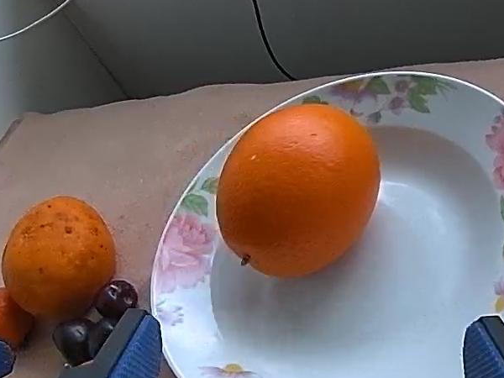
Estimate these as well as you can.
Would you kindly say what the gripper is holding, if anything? The gripper does not appear to be holding anything, as its blue fingers are apart with nothing gripped between them.
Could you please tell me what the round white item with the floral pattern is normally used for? It is a plate, normally used for serving or holding food.
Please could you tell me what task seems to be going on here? Moving fruit onto or off a plate
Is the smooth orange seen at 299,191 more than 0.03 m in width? yes
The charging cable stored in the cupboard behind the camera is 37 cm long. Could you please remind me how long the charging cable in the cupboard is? 37 cm
